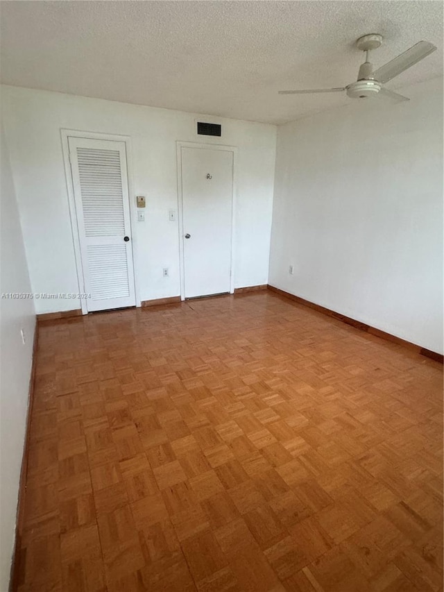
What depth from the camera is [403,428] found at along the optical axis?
186cm

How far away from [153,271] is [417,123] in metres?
3.12

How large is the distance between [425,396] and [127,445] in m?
2.09

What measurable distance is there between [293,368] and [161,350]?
120 cm

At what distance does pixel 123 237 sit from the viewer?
3.58 meters

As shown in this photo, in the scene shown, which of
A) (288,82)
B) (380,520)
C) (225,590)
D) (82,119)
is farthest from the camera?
(82,119)

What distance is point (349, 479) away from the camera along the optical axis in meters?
1.51

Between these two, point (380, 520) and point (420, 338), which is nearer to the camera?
point (380, 520)

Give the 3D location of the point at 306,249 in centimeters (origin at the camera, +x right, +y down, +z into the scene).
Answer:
(112, -61, 395)

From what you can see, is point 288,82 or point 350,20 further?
point 288,82

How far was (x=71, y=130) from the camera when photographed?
10.1 ft

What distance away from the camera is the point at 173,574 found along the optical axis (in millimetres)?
1121

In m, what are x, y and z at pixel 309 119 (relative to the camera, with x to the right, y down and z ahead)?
(1.07, -2.16, 3.67)

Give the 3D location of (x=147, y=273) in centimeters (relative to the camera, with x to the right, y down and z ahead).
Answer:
(-96, -29, 385)

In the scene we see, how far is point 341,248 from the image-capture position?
3453 millimetres

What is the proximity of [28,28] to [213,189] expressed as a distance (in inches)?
94.1

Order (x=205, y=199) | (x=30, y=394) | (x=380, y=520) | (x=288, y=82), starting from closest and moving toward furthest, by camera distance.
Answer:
(x=380, y=520), (x=30, y=394), (x=288, y=82), (x=205, y=199)

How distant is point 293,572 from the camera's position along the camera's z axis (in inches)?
44.7

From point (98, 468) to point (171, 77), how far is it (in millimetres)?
2914

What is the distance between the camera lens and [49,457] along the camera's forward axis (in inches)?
64.1

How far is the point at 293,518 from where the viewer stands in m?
1.33

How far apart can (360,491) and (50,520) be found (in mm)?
1431

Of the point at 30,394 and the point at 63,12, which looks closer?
the point at 63,12
